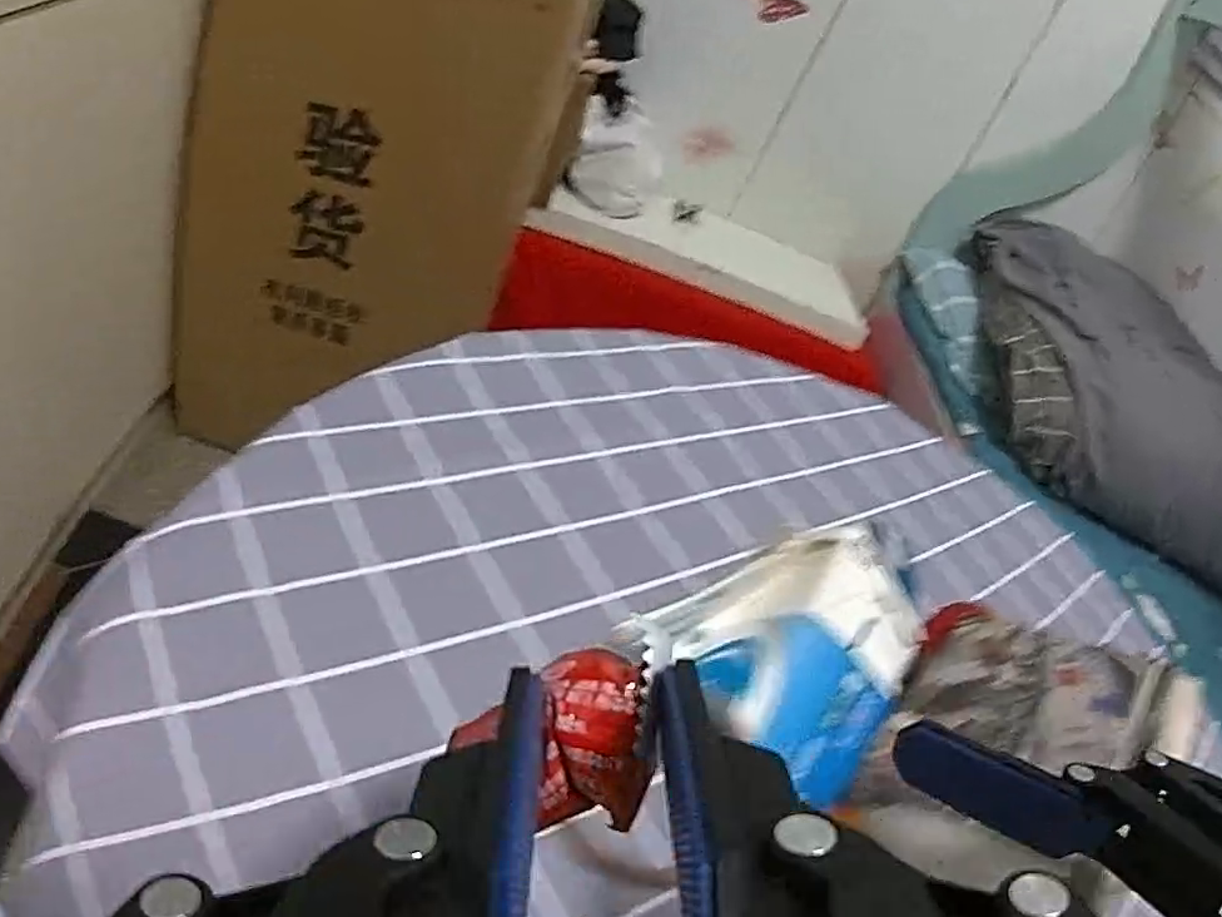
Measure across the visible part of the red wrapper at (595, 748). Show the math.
Real size ≈ 2.6 cm
Edge pixels: (594, 805), (597, 647)
Apparent size = sqrt((597 - 594)^2 + (805 - 647)^2) = 158 px
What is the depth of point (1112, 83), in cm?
121.5
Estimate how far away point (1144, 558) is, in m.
1.123
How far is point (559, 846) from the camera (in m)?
0.199
